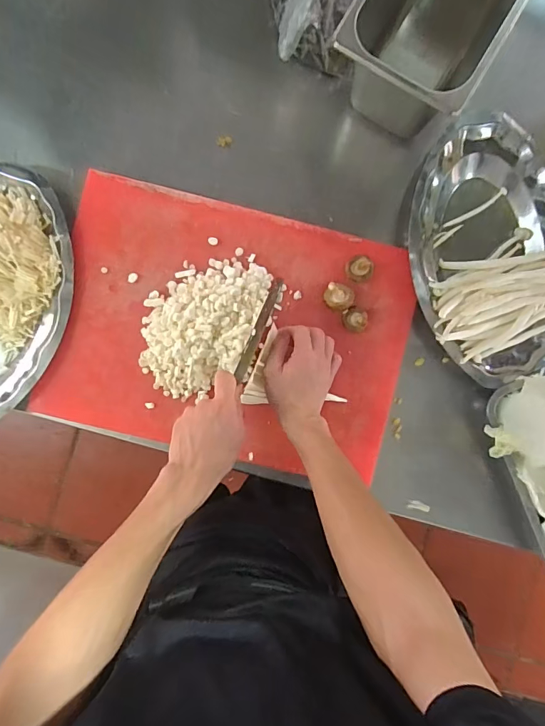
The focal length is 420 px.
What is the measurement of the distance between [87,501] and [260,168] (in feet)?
4.367

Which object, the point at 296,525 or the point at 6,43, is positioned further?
the point at 6,43

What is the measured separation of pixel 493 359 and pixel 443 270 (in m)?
0.149

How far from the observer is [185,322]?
559 mm

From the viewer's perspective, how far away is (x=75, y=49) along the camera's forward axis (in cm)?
60.4

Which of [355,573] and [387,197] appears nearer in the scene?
[355,573]

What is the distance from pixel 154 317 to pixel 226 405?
0.184m

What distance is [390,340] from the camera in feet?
1.964

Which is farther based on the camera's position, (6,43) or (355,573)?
(6,43)

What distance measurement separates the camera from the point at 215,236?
1.948 feet

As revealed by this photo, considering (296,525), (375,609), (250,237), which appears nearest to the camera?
(375,609)

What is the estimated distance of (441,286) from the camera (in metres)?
0.602

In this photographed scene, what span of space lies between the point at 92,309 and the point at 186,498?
0.311 metres

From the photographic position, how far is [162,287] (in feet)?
1.949

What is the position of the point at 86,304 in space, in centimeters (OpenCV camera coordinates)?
(-25.9, -8.2, 58.6)

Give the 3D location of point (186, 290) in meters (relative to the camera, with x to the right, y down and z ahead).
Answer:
(-0.120, -0.101, 0.584)

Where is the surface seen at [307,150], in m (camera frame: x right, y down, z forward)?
(0.053, -0.326, 0.642)

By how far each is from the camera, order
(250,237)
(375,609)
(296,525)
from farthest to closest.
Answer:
1. (250,237)
2. (296,525)
3. (375,609)

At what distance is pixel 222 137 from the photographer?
61.9 centimetres

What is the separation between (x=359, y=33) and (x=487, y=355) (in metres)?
0.437

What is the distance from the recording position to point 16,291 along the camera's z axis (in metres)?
0.573

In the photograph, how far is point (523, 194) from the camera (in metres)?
0.616

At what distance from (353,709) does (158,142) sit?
687 mm
